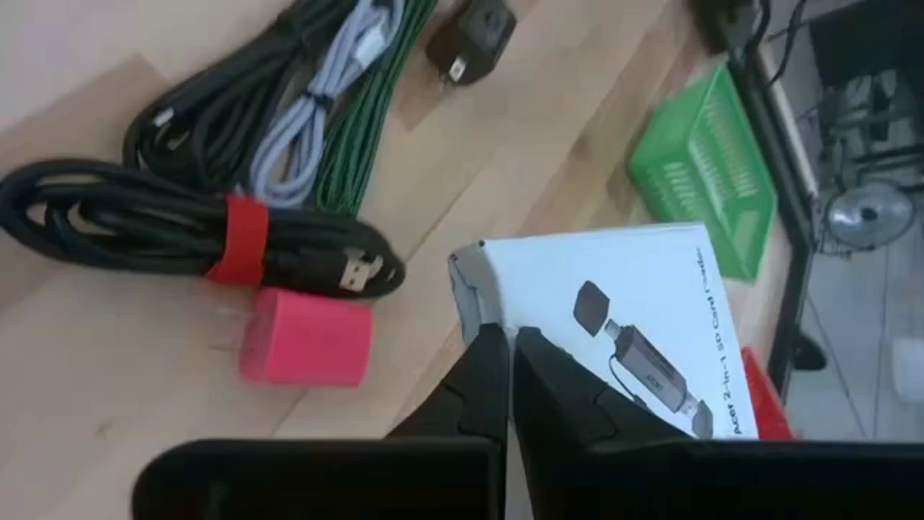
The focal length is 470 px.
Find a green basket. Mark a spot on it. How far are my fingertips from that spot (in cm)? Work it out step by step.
Where the fingertips would meet: at (509, 343), depth: about 10.9 cm
Green basket: at (698, 166), depth: about 33.6 cm
Ahead = object depth - fingertip depth = 33.6 - 10.9 = 22.7 cm
Right of the fingertips: about 15.8 cm
Down from the fingertips: about -8.8 cm
Distance = sqrt(ahead^2 + right^2 + down^2) = sqrt(22.7^2 + 15.8^2 + (-8.8)^2) = 29.0 cm
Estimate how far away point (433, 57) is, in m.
0.249
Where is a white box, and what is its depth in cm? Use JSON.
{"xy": [617, 289], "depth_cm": 14.0}
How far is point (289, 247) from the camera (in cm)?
17.6
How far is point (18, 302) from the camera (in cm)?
14.3
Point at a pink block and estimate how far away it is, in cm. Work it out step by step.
Location: (309, 331)
Opposite edges: (300, 384), (314, 296)
Apparent size = sqrt((314 - 300)^2 + (384 - 296)^2) = 89 px
Actual size: about 3.2 cm
Distance from the camera = focal length * actual size / apparent size = 470 * 3.2 / 89 = 16.9 cm
